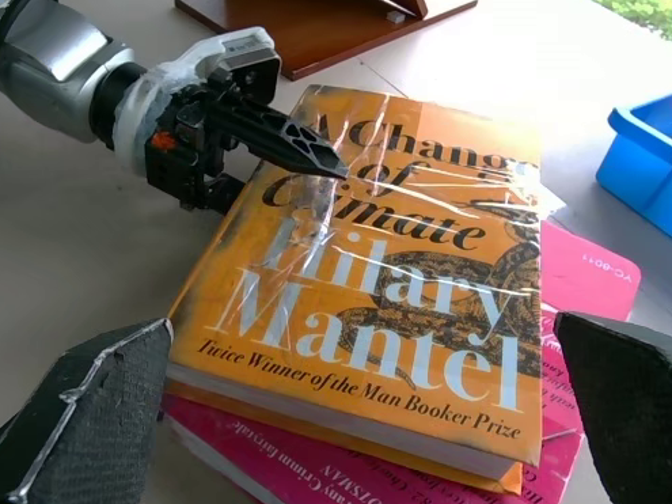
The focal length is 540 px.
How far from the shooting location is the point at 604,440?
8.6 centimetres

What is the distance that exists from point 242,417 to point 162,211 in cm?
15.9

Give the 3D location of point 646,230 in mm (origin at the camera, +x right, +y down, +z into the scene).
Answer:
(228, -16, 401)

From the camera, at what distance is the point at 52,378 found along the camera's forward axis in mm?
69

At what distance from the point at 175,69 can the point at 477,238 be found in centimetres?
17.2

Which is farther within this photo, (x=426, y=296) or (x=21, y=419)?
(x=426, y=296)

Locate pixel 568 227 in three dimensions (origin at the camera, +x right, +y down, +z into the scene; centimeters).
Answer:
(16.5, -1.7, 38.8)

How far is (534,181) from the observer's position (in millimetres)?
297

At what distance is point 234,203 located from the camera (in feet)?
0.89

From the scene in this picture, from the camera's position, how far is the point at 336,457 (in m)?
0.21

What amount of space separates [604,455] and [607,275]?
23.9cm

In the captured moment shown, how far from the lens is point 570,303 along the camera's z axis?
27.8 cm

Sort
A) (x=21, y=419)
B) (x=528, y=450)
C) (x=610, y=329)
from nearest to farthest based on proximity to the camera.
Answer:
(x=21, y=419)
(x=610, y=329)
(x=528, y=450)

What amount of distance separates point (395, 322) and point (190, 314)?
85 millimetres

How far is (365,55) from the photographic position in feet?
1.65

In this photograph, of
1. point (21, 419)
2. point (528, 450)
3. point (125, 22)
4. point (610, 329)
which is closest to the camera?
point (21, 419)

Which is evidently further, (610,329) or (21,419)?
(610,329)

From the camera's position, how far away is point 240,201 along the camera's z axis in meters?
0.27

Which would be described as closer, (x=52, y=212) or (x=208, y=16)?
(x=52, y=212)

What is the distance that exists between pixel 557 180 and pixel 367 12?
0.26 metres

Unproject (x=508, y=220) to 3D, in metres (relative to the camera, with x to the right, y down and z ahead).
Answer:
(0.086, -0.015, 0.271)

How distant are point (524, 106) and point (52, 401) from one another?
49.4cm

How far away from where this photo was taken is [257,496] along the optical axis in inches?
8.58
